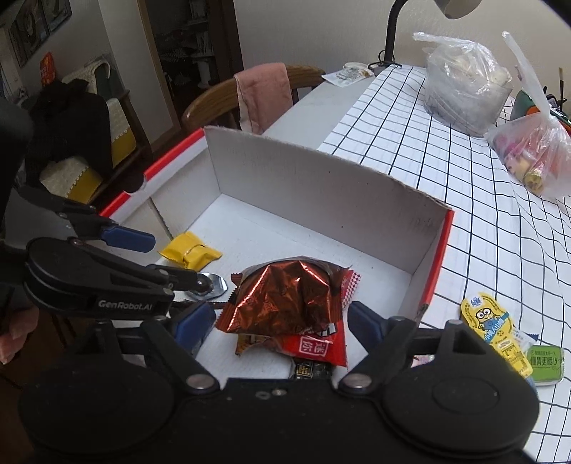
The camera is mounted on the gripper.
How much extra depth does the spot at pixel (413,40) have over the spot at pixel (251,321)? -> 419 mm.
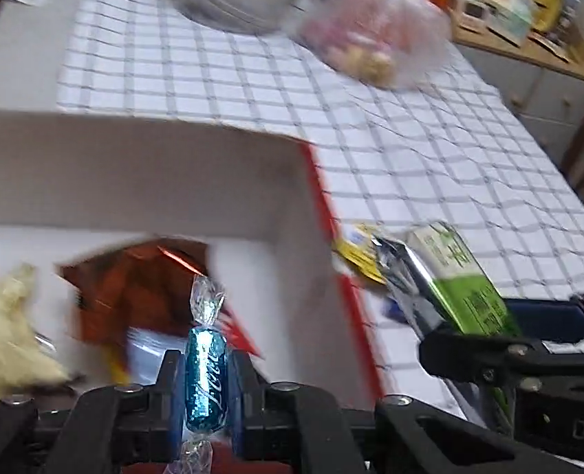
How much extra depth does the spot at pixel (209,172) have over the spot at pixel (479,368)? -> 204 mm.
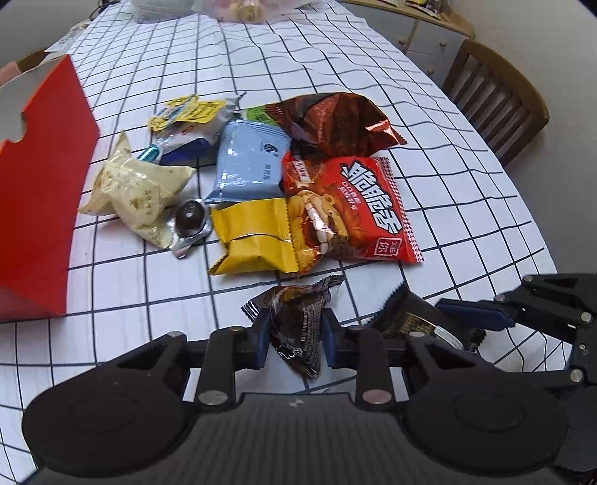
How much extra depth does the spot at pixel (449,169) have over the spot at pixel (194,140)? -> 71 mm.
